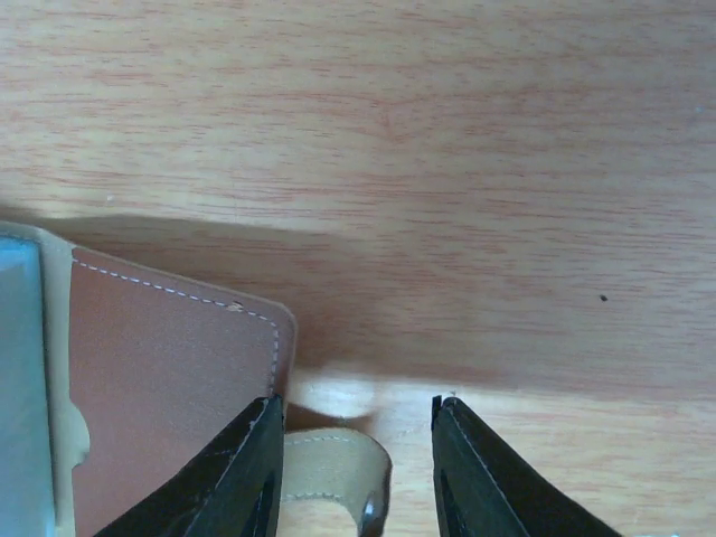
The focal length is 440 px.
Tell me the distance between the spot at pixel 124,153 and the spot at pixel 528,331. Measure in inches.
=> 4.3 inches.
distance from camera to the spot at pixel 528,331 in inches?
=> 4.3 inches.
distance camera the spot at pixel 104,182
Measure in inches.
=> 4.3 inches.
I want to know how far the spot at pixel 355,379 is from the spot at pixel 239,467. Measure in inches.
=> 2.1 inches.
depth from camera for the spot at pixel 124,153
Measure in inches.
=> 4.2 inches.
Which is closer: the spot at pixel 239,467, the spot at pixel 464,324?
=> The spot at pixel 239,467.
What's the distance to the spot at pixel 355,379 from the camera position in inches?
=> 4.6 inches.
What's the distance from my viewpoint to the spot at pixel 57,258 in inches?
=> 4.4 inches.
